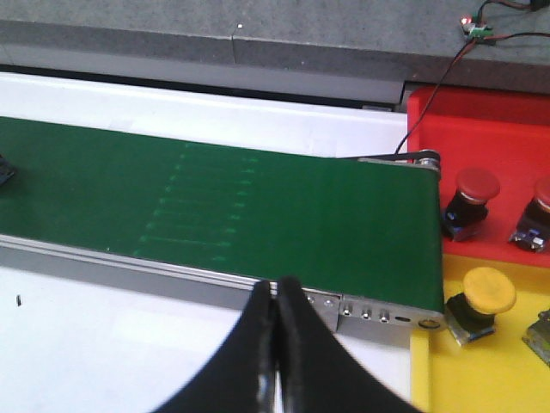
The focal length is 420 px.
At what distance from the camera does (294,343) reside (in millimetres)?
81

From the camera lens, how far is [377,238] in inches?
14.36

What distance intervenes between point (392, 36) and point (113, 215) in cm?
38.4

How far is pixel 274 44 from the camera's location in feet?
1.719

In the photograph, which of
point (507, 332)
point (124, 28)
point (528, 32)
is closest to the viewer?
point (507, 332)

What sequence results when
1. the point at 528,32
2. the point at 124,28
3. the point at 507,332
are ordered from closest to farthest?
the point at 507,332
the point at 528,32
the point at 124,28

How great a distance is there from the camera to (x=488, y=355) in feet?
1.198

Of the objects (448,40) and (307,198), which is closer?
(307,198)

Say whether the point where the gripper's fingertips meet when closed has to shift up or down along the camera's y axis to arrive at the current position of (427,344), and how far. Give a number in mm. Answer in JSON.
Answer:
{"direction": "down", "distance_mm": 87}

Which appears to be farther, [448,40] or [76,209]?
[448,40]

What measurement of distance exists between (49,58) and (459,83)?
57.6 centimetres

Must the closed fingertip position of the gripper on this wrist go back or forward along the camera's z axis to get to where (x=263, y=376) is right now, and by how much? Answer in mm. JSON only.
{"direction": "back", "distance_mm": 46}

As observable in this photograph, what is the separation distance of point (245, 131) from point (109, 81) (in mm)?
248

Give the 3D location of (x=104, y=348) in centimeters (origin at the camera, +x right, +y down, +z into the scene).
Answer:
(-15.2, 13.7, 38.6)

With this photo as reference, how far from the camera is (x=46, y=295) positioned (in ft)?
1.385

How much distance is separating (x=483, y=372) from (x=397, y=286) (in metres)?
0.111

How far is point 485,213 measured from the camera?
1.360 feet

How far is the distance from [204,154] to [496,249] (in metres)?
0.297

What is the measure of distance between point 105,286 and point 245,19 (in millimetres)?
373

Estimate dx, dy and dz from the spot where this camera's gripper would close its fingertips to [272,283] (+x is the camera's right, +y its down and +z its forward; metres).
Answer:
(-0.003, 0.036, 0.214)

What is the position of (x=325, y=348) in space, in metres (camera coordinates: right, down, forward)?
(0.010, 0.028, 0.078)

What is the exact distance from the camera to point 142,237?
0.374m

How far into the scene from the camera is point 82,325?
15.76 inches

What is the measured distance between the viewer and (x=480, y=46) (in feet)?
1.626

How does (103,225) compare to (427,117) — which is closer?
(103,225)

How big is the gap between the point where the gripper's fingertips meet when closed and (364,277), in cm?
23.8

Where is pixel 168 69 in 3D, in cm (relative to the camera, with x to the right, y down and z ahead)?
(-14.9, -18.2, 60.9)
